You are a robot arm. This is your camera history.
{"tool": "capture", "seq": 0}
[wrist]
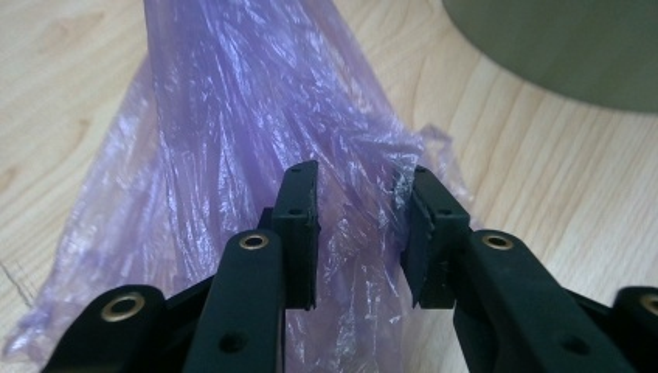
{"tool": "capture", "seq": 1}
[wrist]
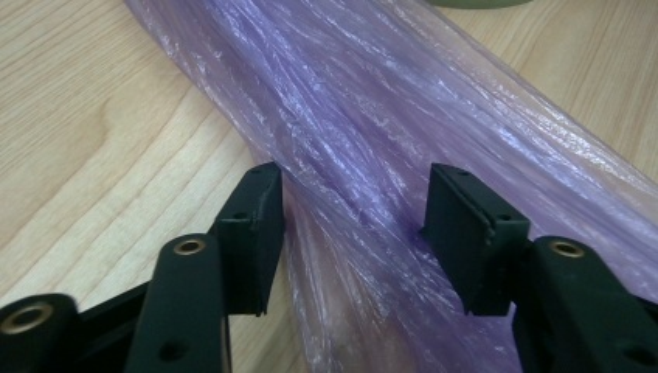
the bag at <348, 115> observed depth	0.115 m
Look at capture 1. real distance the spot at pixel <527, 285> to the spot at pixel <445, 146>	0.055 m
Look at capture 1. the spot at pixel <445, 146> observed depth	0.113 m
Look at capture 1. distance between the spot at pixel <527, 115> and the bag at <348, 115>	0.067 m
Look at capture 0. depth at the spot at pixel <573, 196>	0.125 m
